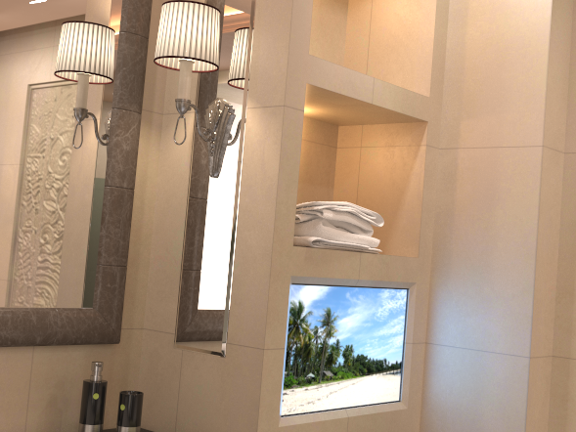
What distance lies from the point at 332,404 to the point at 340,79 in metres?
0.93

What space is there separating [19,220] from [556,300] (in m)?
1.61

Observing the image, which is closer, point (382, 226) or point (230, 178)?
point (230, 178)

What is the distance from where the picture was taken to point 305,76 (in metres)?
2.35

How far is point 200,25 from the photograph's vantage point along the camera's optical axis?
90.0 inches

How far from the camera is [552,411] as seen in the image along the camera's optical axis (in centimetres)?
266

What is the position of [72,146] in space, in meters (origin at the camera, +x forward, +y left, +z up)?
(2.37, 0.58, 0.19)

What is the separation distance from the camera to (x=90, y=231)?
2422 mm

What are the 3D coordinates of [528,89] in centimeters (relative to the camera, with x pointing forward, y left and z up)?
(264, -75, 39)

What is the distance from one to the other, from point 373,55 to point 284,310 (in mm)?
1087

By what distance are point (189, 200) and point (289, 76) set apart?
0.48 metres

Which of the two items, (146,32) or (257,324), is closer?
(257,324)

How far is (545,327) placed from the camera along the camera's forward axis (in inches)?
104

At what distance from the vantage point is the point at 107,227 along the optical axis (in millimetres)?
2447

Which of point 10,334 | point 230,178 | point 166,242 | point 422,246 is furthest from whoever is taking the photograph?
point 422,246

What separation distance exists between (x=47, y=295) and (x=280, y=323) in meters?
0.62

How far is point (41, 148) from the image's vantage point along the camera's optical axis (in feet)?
7.56

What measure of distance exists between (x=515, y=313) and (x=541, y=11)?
3.07ft

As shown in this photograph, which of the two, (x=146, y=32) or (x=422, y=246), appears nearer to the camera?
(x=146, y=32)

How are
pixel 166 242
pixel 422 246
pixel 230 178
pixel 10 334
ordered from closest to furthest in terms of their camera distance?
1. pixel 10 334
2. pixel 230 178
3. pixel 166 242
4. pixel 422 246

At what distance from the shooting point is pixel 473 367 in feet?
8.82

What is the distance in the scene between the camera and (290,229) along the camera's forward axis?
2320 mm

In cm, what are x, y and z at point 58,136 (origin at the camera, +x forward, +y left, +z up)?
(234, 61, 21)
